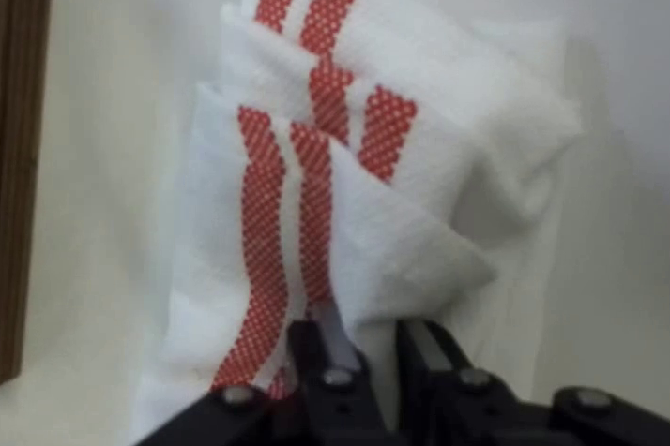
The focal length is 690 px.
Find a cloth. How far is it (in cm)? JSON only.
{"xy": [377, 119], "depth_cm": 14.0}
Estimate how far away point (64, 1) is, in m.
0.204
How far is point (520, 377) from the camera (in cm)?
17.6
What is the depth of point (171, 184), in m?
0.204
